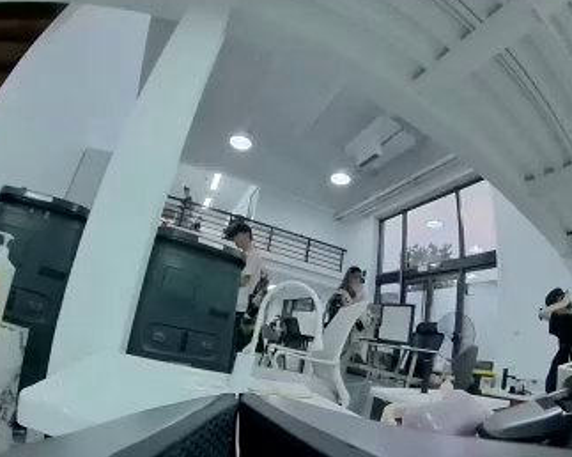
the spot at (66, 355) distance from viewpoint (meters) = 0.58
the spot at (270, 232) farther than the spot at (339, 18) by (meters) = 5.05
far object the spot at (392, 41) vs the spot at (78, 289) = spot at (392, 41)
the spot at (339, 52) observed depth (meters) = 1.70
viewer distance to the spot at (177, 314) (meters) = 1.06
